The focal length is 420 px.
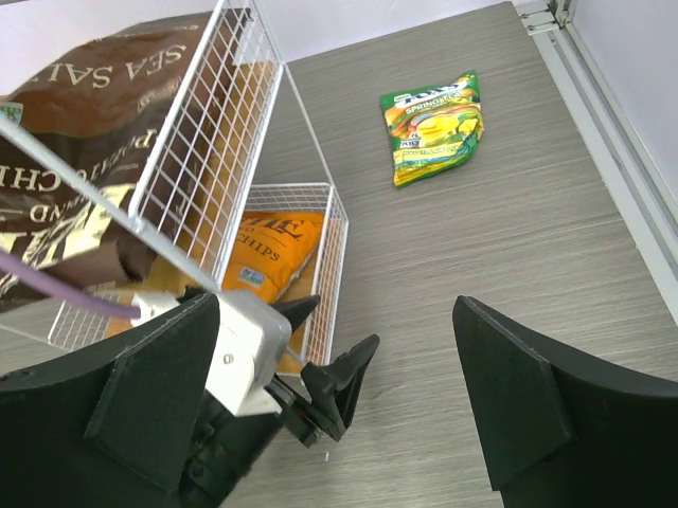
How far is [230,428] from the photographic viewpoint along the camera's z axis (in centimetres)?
24.4

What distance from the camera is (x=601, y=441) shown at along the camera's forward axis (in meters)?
0.07

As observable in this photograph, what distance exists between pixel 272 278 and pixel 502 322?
317mm

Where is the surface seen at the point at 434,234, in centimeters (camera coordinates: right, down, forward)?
(11.1, -2.3, 49.0)

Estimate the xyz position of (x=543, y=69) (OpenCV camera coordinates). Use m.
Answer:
(0.279, -0.253, 0.563)

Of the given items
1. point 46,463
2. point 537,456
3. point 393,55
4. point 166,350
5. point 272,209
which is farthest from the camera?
point 393,55

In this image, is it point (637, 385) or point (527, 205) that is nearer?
point (637, 385)

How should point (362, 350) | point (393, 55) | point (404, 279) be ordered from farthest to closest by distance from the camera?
1. point (393, 55)
2. point (404, 279)
3. point (362, 350)

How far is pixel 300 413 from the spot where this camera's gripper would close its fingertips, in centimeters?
14.6

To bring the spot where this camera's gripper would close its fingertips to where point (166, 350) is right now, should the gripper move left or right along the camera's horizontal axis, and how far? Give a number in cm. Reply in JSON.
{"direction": "left", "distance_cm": 4.2}

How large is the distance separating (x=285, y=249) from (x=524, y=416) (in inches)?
14.07

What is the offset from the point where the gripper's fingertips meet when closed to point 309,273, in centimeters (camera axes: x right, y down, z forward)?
(-3.1, 0.4, 31.4)

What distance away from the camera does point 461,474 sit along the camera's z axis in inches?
14.86

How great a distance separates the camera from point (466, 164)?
0.52 meters

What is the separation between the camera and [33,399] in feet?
0.20

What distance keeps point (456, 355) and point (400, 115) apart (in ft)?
1.03

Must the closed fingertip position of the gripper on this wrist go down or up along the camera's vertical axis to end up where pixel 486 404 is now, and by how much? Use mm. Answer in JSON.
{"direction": "down", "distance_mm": 24}

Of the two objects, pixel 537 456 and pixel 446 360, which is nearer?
pixel 537 456

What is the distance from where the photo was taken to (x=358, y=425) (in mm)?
415

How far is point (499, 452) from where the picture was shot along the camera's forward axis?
0.11 m

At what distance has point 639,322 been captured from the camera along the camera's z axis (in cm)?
40.0

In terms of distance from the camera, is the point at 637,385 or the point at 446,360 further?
the point at 446,360

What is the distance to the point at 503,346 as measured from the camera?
0.338 ft

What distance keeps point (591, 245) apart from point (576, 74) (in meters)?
0.27

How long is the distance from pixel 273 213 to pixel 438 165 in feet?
0.68

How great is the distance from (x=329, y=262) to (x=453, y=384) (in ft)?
0.60

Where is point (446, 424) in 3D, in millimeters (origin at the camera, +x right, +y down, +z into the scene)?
(102, 166, 398)
